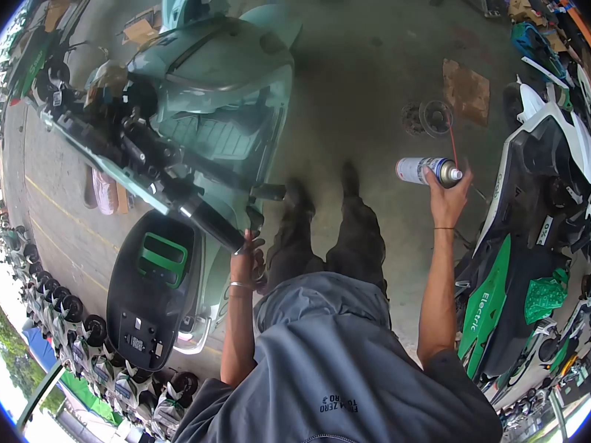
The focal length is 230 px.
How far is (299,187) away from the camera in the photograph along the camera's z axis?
1.289 meters

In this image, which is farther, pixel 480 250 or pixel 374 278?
pixel 480 250

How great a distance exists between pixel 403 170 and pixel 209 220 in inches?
18.51

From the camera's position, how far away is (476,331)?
2.348 ft

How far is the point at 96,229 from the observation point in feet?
5.537

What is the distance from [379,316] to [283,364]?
271 mm

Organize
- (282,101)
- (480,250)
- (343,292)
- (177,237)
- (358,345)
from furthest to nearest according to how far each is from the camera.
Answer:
(480,250) > (282,101) > (177,237) > (343,292) > (358,345)

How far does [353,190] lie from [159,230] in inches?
39.39

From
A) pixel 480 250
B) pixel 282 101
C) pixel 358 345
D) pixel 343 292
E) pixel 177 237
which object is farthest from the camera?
pixel 480 250

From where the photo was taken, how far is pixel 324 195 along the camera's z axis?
4.237 feet

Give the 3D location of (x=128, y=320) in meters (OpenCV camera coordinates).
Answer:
(-0.524, 0.311, 0.519)

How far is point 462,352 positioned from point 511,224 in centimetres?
70.6

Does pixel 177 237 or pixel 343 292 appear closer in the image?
pixel 343 292

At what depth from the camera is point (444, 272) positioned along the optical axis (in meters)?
0.357

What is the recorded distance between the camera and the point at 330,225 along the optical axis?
1393mm

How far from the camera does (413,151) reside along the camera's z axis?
1.156 meters

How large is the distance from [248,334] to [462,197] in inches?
20.33

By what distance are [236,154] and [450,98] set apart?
129.0 cm

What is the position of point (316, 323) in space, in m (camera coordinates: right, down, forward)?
(0.035, 0.174, 0.360)

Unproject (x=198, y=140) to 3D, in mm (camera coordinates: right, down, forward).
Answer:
(-323, -267, 674)

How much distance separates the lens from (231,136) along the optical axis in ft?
2.150

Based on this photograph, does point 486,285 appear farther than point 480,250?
No

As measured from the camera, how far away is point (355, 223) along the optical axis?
755mm
